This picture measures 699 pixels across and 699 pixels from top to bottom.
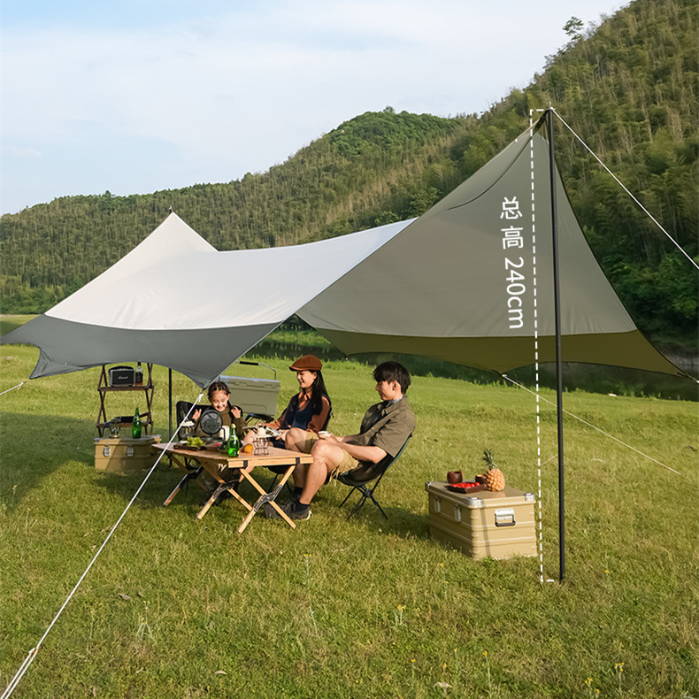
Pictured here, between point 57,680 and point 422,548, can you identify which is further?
point 422,548

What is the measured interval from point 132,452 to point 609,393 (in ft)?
42.0

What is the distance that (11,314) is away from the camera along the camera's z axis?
38.5m

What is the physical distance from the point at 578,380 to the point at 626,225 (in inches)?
399

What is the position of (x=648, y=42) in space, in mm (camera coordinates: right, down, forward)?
(16517, -16957, 39562)

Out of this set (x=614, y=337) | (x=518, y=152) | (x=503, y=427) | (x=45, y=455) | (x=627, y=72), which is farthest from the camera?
(x=627, y=72)

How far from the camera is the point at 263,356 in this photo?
23719mm

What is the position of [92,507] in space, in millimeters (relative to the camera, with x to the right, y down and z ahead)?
(-1675, 1029, 4660)

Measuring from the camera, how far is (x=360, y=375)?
18531mm

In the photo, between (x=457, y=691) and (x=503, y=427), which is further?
(x=503, y=427)

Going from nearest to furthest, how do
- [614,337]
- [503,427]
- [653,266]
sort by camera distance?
1. [614,337]
2. [503,427]
3. [653,266]

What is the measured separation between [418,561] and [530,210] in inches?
82.8

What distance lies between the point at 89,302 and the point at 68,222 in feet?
139

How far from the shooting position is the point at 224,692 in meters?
2.38

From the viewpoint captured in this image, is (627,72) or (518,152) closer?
(518,152)

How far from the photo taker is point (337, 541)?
12.9 ft

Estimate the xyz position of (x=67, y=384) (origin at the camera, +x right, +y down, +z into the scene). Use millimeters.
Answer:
(-5162, 640, 13102)

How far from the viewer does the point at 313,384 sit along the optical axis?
492 centimetres

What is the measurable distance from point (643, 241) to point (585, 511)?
23.2 meters

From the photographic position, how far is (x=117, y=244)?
4159 centimetres

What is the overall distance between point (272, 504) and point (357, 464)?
68 cm

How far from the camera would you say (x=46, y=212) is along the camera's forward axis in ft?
149

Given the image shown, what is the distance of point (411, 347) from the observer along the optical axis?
6078 millimetres
